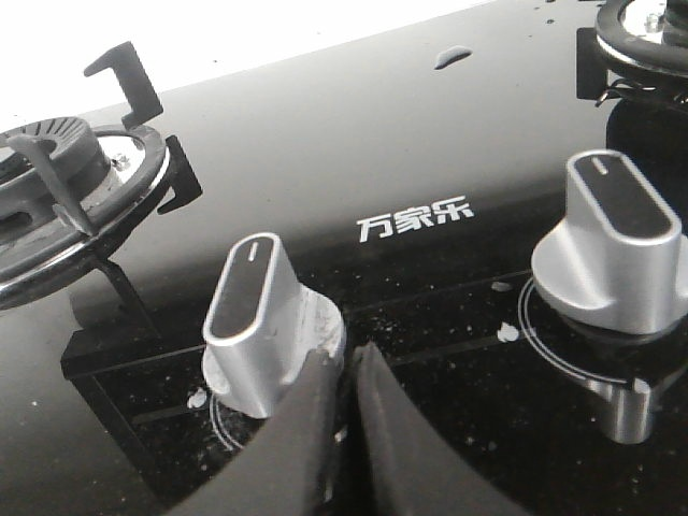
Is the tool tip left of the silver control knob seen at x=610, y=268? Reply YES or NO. YES.
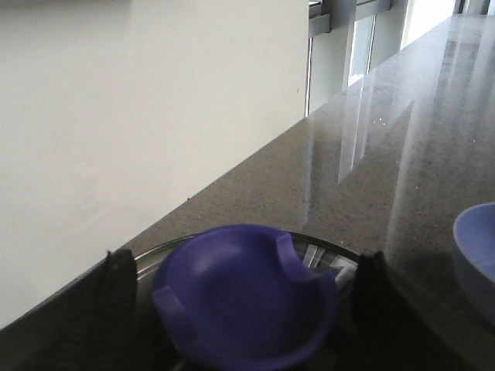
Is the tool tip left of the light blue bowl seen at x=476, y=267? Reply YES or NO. YES.
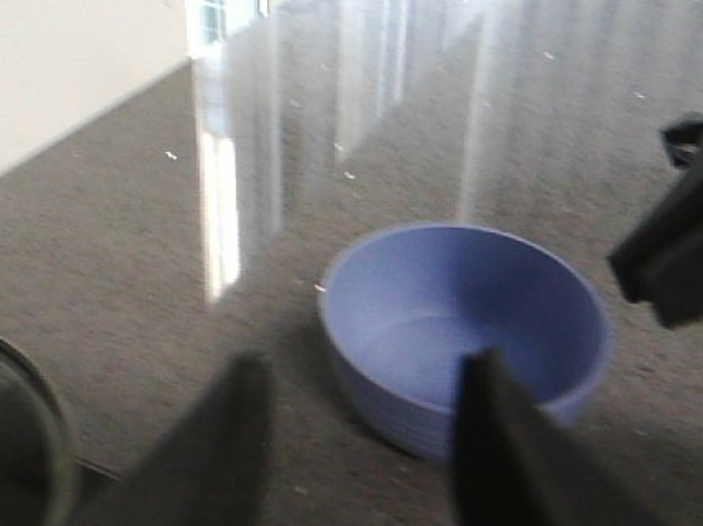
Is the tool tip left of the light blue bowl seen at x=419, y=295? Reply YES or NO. YES.
